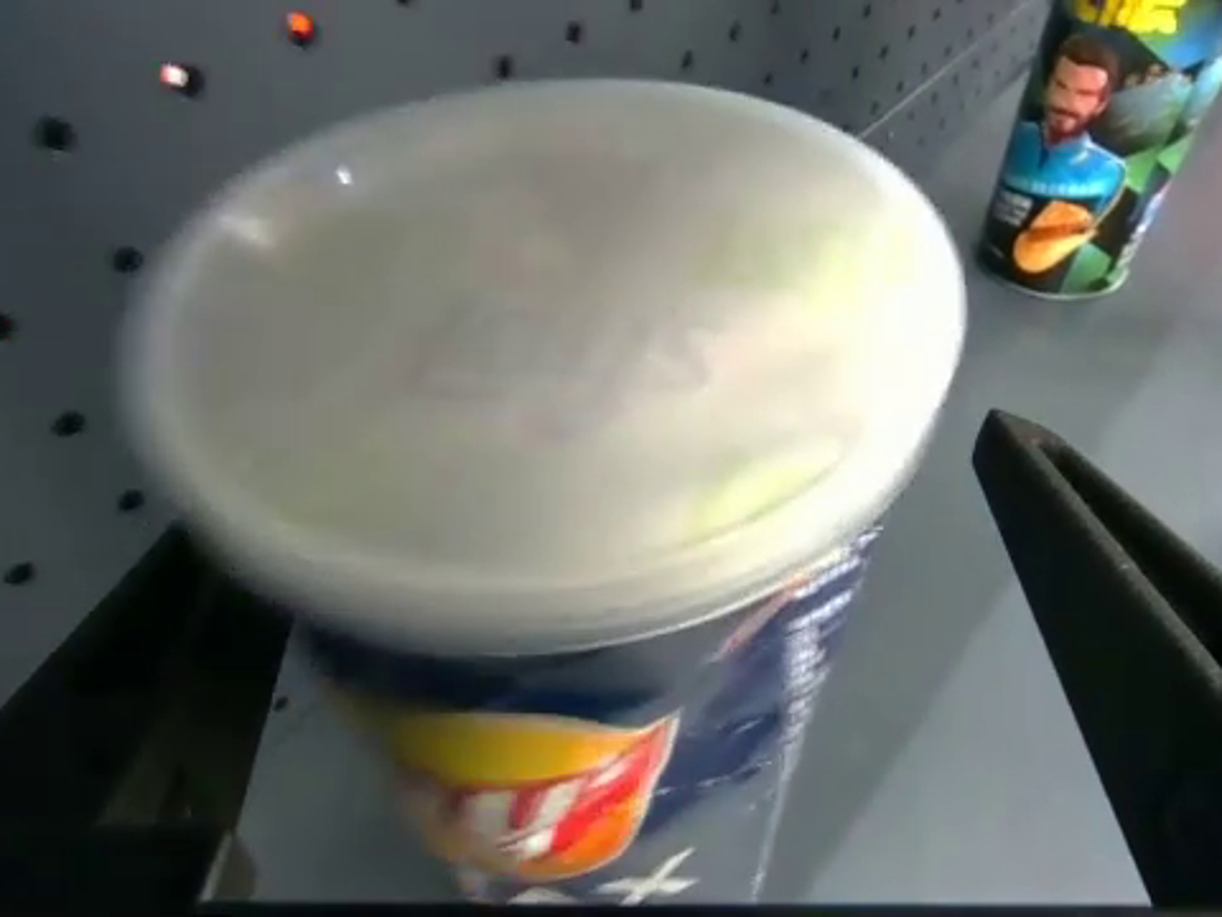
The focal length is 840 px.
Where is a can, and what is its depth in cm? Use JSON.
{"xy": [1134, 62], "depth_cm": 29.5}
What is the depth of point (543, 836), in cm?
9.7
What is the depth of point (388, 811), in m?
0.249
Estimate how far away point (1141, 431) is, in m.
0.329
